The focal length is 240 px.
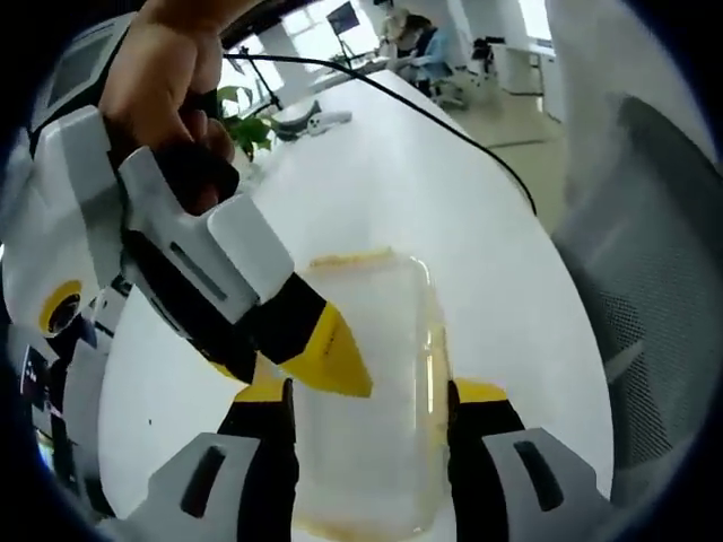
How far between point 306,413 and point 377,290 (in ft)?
0.441

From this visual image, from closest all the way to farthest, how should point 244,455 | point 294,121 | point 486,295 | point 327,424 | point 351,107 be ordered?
point 244,455 < point 327,424 < point 486,295 < point 294,121 < point 351,107

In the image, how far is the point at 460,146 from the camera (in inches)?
13.12

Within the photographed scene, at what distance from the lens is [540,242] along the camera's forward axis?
0.642 ft

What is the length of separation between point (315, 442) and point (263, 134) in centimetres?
58.3

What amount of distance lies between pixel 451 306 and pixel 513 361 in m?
0.073

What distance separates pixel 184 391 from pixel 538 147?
245.8 cm

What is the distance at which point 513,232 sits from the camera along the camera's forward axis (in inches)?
8.42

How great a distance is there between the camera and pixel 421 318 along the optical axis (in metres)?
0.199

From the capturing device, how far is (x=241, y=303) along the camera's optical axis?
0.064m

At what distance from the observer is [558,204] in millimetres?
1124

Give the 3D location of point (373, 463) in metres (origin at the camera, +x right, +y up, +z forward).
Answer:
(0.004, -0.146, 0.139)

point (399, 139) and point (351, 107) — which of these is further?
point (351, 107)

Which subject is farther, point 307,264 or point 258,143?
point 258,143

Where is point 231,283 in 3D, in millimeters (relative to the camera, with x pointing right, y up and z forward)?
(-39, -3, 61)

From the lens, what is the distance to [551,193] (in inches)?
46.63

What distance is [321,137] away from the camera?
569mm

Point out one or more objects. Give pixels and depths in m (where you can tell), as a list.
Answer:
- black cable [450, 128]
- yellow latch [348, 260]: 0.266 m
- white table [373, 169]: 0.365 m
- grey mesh chair [655, 282]
- potted plant [251, 130]: 0.434 m
- clear plastic food container [373, 457]
